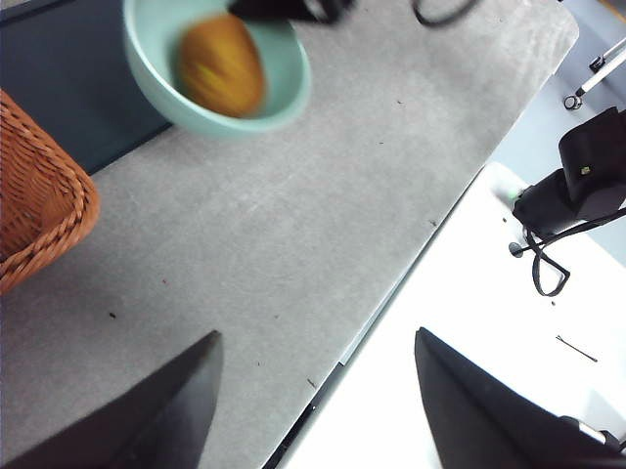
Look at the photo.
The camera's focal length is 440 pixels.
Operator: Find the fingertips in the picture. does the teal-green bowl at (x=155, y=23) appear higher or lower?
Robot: higher
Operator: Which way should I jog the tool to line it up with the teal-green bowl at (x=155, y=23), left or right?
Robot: left
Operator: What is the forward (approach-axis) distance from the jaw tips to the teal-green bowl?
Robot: about 27.1 centimeters
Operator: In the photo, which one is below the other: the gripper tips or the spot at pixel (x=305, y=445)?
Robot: the spot at pixel (x=305, y=445)
